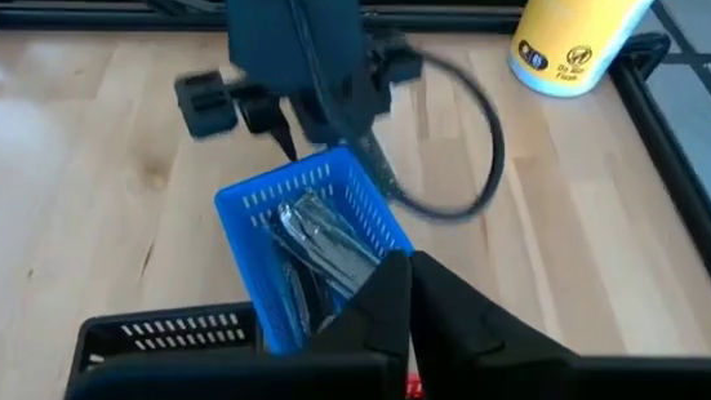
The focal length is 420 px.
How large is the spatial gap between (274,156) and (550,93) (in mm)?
306

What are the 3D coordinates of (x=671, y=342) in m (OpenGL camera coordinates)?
(0.251, -0.113, -0.319)

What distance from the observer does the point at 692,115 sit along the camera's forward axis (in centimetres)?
158.6

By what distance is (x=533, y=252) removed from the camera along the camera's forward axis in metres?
0.358

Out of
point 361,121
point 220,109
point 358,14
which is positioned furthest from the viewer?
point 220,109

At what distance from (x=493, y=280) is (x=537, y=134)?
0.175 m

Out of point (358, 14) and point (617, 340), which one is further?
point (617, 340)

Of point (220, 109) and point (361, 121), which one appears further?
point (220, 109)

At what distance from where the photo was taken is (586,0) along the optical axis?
365 millimetres

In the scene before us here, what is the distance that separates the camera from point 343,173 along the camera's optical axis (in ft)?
1.137

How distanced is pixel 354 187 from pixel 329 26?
162 mm

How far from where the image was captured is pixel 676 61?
1.752 meters

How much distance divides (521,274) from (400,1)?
1.188 feet

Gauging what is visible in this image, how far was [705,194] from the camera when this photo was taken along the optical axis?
37.2cm

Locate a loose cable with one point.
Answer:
[500, 149]

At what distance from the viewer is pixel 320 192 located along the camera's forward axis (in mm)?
354

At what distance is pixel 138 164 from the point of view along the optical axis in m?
0.397

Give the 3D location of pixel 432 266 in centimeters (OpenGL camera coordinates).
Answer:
(1.8, -1.5, -9.4)
